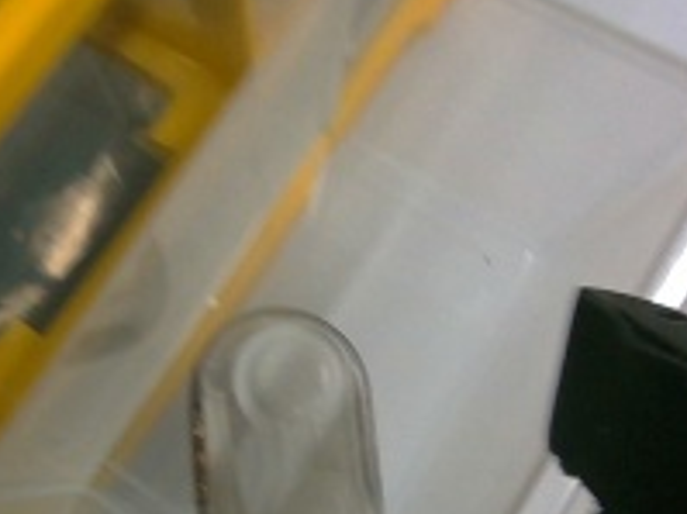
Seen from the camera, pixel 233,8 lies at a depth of 185 millimetres.
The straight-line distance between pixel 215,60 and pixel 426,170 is 145 millimetres.
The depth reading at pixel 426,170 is 335 millimetres.
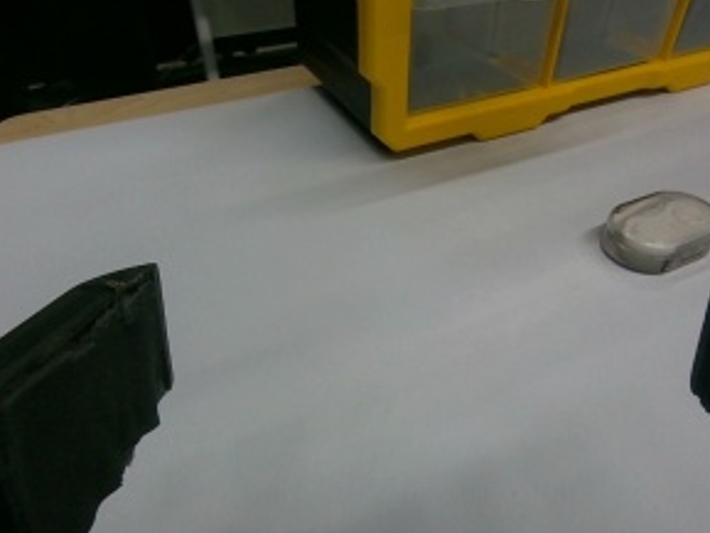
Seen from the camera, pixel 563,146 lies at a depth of 363 millimetres.
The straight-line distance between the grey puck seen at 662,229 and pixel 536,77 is 160 millimetres.
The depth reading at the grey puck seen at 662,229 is 263 millimetres.
